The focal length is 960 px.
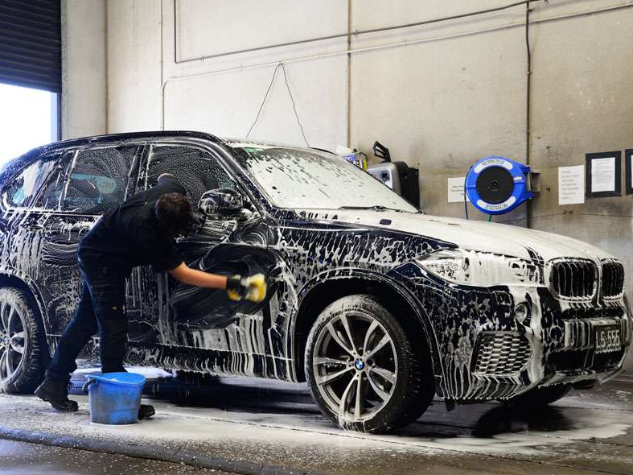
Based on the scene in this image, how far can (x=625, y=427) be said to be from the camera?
232 inches

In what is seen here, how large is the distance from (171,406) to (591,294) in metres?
2.92

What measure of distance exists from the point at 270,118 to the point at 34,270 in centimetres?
517

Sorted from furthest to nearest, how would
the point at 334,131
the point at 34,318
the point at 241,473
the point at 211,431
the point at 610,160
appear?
the point at 334,131 → the point at 610,160 → the point at 34,318 → the point at 211,431 → the point at 241,473

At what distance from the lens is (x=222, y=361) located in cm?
587

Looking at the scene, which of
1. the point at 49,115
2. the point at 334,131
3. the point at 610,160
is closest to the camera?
the point at 610,160

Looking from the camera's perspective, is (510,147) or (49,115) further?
(49,115)

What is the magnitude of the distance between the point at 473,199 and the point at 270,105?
3.16 meters

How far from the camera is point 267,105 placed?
1143cm

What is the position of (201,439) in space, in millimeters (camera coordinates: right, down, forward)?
(-621, 1092, 5151)

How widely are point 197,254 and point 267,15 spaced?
622cm

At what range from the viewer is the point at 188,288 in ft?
19.6

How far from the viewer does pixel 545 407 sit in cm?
665

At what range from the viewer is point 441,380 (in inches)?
201

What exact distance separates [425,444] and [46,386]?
256 centimetres

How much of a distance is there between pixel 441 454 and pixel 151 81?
8944 millimetres

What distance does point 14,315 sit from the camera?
6.85 metres

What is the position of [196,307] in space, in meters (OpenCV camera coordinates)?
(-0.75, 0.43, 5.95)

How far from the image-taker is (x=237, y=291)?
573cm

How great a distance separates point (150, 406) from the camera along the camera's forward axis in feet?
19.6

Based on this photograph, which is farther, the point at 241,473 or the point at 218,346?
the point at 218,346

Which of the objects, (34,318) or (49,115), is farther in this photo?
(49,115)

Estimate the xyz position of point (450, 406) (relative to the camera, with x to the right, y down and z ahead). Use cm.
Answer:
(74, 93, 529)
